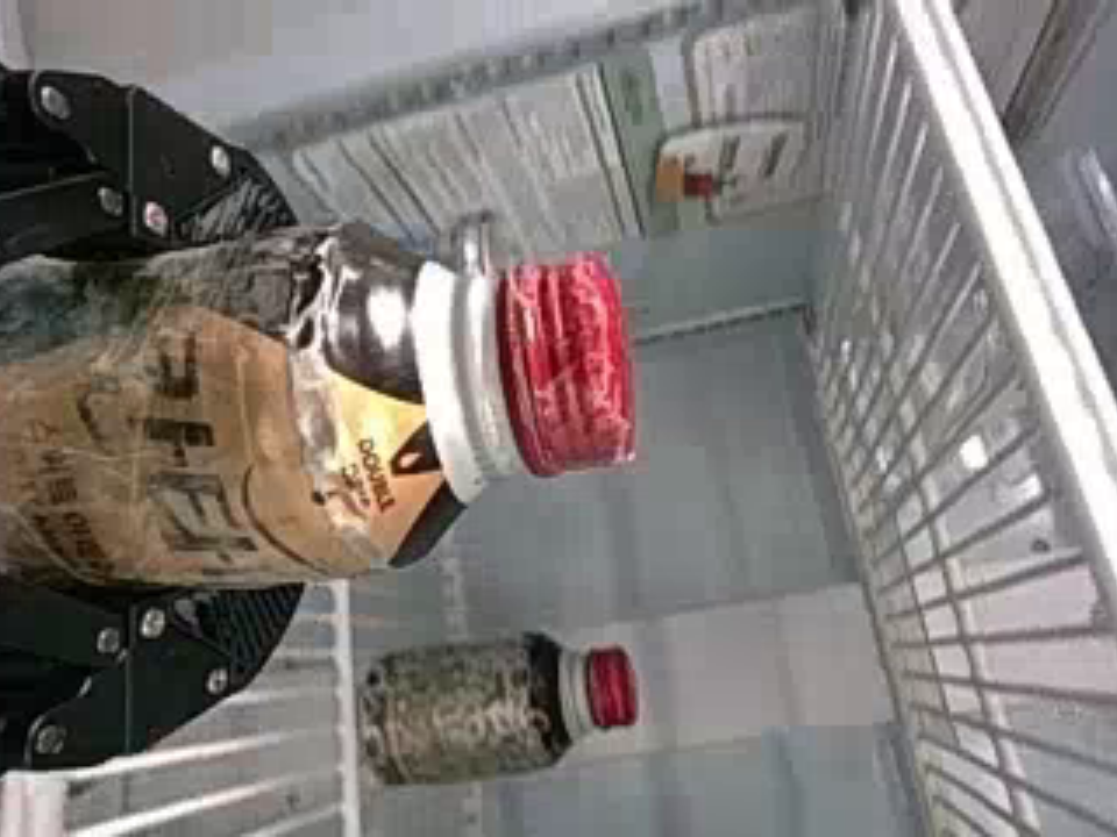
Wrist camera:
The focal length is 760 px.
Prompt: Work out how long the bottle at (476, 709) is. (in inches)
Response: About 5.1 in

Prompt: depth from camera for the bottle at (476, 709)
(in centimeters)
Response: About 34.8 cm

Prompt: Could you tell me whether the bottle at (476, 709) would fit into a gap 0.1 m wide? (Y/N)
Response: Y

